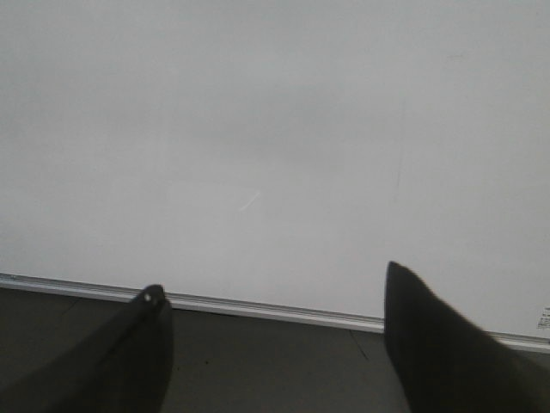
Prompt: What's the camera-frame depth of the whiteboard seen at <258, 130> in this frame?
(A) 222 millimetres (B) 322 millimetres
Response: (B)

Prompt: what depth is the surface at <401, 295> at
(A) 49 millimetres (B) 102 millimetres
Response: (B)

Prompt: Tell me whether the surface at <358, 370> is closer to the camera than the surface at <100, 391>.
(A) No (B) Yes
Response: (A)

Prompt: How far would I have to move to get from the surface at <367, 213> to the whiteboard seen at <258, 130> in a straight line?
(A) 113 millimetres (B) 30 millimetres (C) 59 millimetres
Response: (A)

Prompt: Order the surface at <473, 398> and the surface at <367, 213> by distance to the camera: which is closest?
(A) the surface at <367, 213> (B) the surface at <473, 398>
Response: (B)

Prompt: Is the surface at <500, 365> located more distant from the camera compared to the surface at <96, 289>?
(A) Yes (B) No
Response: (B)

